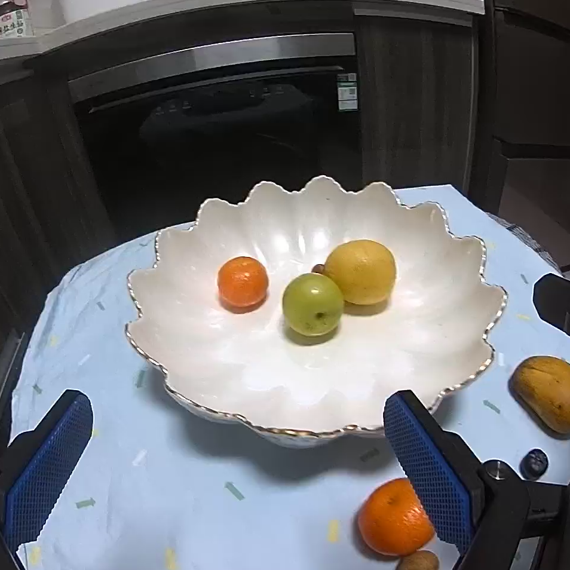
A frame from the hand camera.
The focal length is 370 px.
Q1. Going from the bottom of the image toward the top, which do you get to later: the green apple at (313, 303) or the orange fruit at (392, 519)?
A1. the green apple

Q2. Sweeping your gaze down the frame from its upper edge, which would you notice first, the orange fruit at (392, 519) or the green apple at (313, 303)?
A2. the green apple

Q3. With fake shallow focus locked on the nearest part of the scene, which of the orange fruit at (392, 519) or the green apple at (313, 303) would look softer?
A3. the green apple

